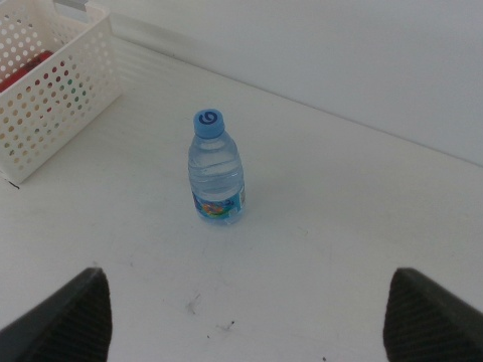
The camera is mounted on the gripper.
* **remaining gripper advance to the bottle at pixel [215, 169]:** 0.376 m
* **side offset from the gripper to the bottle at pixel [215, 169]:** left by 0.017 m
